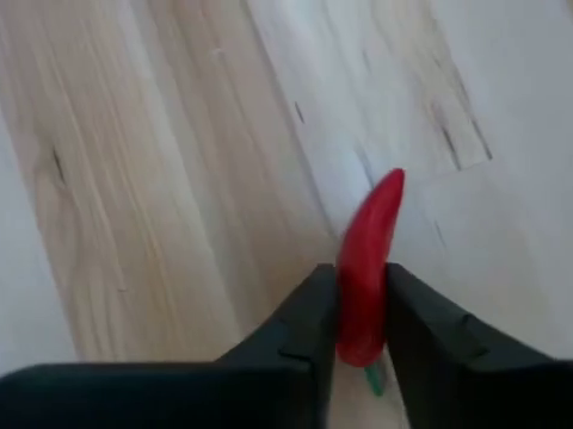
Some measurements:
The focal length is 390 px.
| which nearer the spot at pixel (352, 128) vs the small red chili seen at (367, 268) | the small red chili seen at (367, 268) |
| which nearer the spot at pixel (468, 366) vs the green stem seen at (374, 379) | the spot at pixel (468, 366) |
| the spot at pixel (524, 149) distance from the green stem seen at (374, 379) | 3.2 inches |
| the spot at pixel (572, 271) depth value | 4.3 inches |
